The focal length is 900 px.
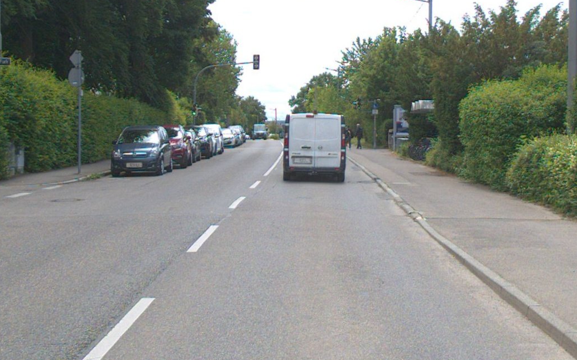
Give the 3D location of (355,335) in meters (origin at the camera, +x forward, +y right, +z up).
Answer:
(6.74, 0.50, -1.10)

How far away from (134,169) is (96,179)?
1.43 metres

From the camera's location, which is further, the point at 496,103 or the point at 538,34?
the point at 538,34

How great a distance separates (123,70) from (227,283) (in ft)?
133

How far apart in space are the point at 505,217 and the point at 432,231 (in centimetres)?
269

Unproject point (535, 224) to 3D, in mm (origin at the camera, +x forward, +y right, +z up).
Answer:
(14794, 4082, -698)

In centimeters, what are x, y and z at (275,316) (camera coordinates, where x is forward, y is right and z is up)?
(757, -10, -107)

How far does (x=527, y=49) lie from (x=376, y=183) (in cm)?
747

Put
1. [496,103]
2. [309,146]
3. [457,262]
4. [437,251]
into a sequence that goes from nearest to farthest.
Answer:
[457,262] < [437,251] < [496,103] < [309,146]

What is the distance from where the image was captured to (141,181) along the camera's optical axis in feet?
87.6

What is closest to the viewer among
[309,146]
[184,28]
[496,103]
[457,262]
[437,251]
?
[457,262]

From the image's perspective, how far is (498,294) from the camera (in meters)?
8.57

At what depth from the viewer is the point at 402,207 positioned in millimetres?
18479

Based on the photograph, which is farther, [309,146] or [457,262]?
[309,146]

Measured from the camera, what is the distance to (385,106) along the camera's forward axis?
6763 cm

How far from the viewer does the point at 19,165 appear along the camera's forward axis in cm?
2755

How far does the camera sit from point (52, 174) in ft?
94.5

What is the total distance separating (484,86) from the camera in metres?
28.0

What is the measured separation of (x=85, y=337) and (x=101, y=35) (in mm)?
39076

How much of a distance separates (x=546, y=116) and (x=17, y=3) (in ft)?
88.4

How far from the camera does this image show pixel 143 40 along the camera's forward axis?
49706mm

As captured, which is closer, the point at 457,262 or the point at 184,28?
the point at 457,262

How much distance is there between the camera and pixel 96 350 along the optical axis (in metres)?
6.24
